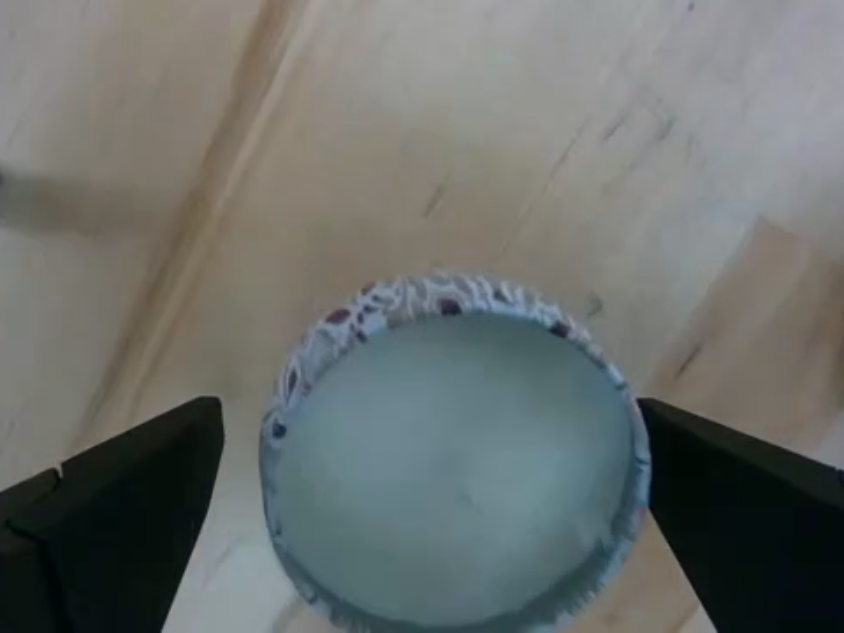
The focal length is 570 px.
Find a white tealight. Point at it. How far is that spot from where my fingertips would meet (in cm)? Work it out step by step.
Where the fingertips would meet: pixel (428, 421), depth ≈ 11.0 cm
White tealight: pixel (459, 449), depth ≈ 8.6 cm
Ahead = object depth − fingertip depth = 8.6 − 11.0 = -2.4 cm
Right of the fingertips ≈ 0.3 cm
Down from the fingertips ≈ 0.0 cm
Total distance = √(ahead² + right² + down²) = √((-2.4)² + 0.3² + 0.0²) = 2.4 cm
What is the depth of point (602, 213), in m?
0.116
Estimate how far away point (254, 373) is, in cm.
11.6
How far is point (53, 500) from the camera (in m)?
0.065
